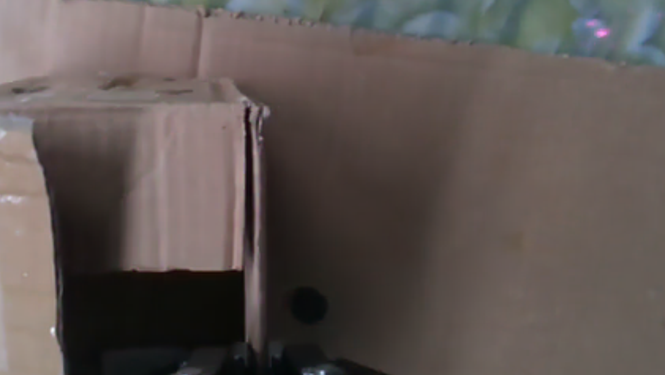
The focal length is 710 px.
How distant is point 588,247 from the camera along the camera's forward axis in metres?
0.420

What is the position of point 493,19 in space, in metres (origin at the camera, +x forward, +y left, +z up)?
(0.391, -0.086, 0.090)

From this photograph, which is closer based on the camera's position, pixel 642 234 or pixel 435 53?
pixel 435 53

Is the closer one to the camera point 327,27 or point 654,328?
point 327,27

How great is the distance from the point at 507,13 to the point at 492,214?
110 millimetres

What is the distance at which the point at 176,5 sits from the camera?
14.23 inches

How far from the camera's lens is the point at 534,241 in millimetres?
414

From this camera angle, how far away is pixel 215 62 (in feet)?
1.198

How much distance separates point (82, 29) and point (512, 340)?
29.3cm

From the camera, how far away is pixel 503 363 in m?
0.426

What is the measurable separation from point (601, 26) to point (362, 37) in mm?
132

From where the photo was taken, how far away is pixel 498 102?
39.6 cm

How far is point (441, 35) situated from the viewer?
0.388 metres

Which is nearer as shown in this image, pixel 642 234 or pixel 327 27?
pixel 327 27

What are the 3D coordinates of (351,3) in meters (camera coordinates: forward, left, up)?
(0.376, -0.010, 0.097)

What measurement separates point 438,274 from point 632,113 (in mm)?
138

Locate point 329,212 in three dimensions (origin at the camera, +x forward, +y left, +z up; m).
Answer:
(0.393, 0.002, -0.014)

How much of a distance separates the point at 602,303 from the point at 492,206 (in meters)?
0.088

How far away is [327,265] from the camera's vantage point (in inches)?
15.70

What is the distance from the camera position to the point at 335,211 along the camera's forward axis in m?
0.393

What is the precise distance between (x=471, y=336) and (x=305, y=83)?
0.173 metres
